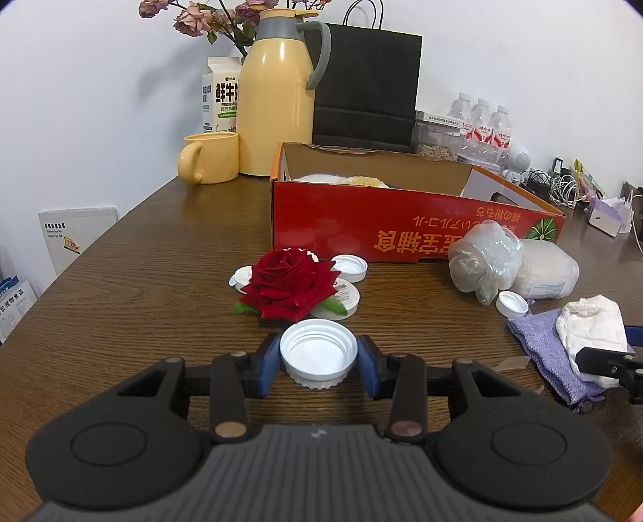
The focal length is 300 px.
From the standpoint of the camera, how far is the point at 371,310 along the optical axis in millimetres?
211

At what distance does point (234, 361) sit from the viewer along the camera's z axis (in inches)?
3.96

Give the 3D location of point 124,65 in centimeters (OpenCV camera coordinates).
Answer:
(-53.8, -56.2, 55.2)

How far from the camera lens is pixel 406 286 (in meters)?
0.24

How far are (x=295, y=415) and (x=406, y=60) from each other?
2.174 ft

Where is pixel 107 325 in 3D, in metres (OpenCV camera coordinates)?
(-0.149, 0.040, 0.170)

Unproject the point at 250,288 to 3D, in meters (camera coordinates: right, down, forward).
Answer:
(-0.043, 0.012, 0.183)

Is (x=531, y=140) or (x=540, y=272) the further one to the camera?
(x=531, y=140)

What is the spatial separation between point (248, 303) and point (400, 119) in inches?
22.16

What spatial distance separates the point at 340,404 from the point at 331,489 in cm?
10.6

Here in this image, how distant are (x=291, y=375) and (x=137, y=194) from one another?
848mm

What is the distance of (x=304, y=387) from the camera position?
14.9 cm

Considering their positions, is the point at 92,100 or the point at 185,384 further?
the point at 92,100

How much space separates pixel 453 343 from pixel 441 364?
23mm

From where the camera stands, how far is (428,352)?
0.18 m

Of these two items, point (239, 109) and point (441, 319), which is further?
point (239, 109)

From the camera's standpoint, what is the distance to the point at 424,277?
253mm

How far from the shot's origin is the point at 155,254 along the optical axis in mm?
257

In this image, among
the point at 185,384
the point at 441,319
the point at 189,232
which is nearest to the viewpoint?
the point at 185,384

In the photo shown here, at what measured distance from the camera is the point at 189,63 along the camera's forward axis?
0.58m

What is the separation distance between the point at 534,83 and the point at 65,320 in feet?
3.60

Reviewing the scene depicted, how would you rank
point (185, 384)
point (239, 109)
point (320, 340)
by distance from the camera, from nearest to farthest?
point (185, 384) < point (320, 340) < point (239, 109)

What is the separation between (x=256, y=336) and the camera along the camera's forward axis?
0.18m
